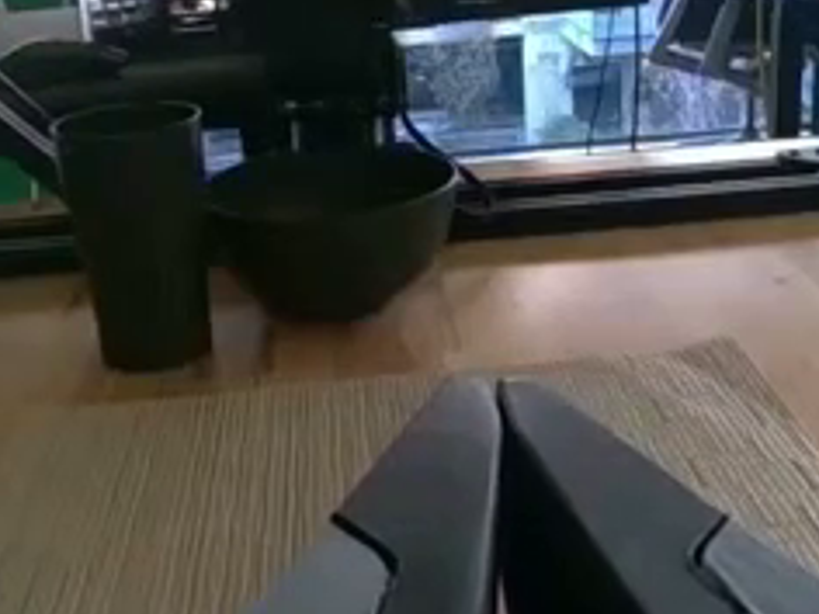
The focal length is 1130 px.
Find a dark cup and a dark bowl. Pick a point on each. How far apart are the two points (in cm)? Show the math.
Dark cup: at (140, 227), depth ≈ 57.6 cm
Dark bowl: at (334, 234), depth ≈ 60.7 cm
Gap across the image ≈ 9.7 cm
Depth gap = 60.7 - 57.6 = 3.1 cm
Distance = sqrt(gap across the image^2 + depth gap^2) = sqrt(9.7^2 + 3.1^2) = 10.2 cm
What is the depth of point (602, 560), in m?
0.070
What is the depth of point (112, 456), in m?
0.508
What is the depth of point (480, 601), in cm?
6.5
